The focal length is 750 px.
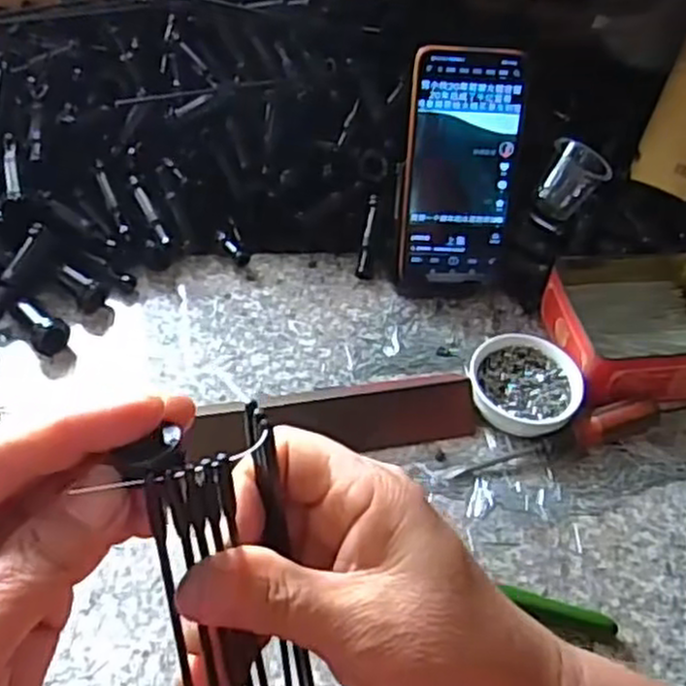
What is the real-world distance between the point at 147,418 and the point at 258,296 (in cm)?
35.2

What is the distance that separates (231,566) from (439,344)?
33.8 cm

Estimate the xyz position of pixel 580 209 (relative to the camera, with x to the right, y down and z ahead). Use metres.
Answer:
(0.188, -0.106, 0.580)

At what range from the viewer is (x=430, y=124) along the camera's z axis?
503 mm

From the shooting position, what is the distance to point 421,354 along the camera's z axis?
529mm

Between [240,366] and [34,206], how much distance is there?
18.8cm

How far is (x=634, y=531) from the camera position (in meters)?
0.45

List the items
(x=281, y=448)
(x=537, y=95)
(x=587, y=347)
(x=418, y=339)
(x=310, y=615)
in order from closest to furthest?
(x=310, y=615) → (x=281, y=448) → (x=587, y=347) → (x=418, y=339) → (x=537, y=95)

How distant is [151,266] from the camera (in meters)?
0.57

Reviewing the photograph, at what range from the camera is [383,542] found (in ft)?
0.78

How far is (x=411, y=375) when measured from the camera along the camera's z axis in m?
0.52

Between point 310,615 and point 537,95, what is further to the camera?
point 537,95

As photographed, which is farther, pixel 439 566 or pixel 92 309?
pixel 92 309

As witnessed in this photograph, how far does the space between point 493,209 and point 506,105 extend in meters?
0.07

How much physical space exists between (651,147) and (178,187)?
433 mm

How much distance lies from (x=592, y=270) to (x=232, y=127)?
29.5 cm

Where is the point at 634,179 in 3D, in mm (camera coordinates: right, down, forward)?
(266, -149, 665)

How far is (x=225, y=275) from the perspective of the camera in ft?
1.88

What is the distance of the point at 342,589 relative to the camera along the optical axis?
229mm

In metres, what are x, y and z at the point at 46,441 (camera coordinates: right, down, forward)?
(-0.077, 0.025, 0.205)

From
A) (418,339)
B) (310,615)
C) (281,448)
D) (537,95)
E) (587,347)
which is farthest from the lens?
(537,95)

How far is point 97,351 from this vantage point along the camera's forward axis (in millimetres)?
526

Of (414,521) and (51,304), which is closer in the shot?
(414,521)
